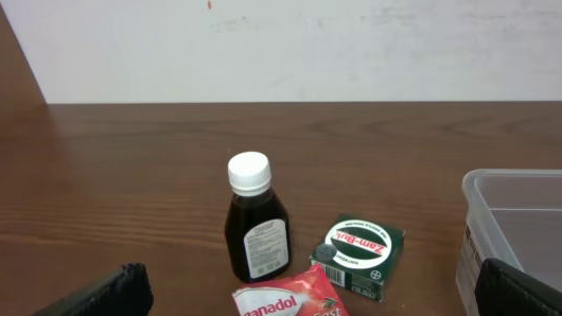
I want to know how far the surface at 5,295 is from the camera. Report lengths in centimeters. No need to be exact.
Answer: 31 centimeters.
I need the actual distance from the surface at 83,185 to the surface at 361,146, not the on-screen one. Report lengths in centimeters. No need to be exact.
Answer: 36 centimeters.
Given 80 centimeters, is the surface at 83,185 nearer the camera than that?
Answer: Yes.
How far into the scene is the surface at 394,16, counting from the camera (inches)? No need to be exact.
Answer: 20 inches.
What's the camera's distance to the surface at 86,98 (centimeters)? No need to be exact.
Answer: 68 centimeters.
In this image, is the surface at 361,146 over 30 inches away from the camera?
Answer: No.
